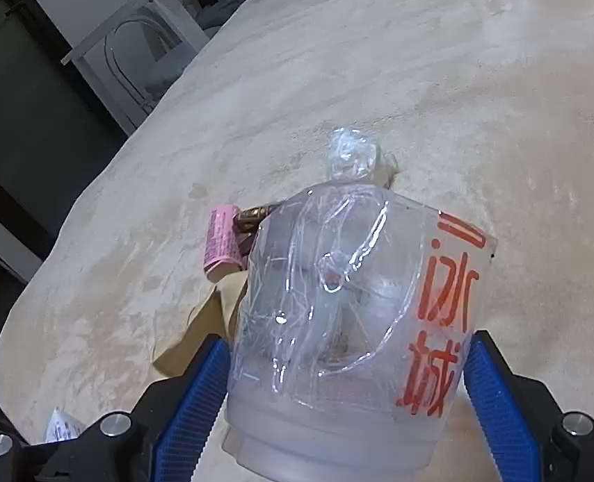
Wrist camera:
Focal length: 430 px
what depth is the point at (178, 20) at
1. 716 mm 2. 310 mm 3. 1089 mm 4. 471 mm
3.
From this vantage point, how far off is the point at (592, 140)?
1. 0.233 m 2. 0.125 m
1.
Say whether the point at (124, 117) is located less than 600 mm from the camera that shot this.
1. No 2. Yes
1.
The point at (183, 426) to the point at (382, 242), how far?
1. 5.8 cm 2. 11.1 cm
1.
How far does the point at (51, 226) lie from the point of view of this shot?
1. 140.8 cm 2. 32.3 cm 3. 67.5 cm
1.
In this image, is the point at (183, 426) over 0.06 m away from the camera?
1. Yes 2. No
1.
